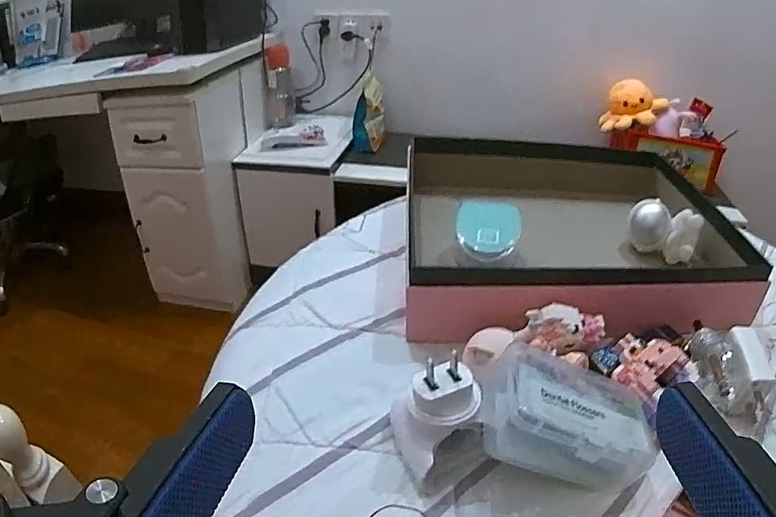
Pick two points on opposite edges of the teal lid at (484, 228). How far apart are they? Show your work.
Real size: about 5.1 cm
Edge pixels: (455, 227), (520, 231)
Apparent size = sqrt((520 - 455)^2 + (231 - 227)^2) = 65 px
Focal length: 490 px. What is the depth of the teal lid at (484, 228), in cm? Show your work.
Distance = focal length * real size / apparent size = 490 * 5.1 / 65 = 38.4 cm
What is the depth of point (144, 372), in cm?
111.0
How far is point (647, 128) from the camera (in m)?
1.293
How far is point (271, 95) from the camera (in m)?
1.389
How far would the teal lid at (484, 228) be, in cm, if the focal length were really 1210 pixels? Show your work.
Distance = focal length * real size / apparent size = 1210 * 5.1 / 65 = 94.9 cm
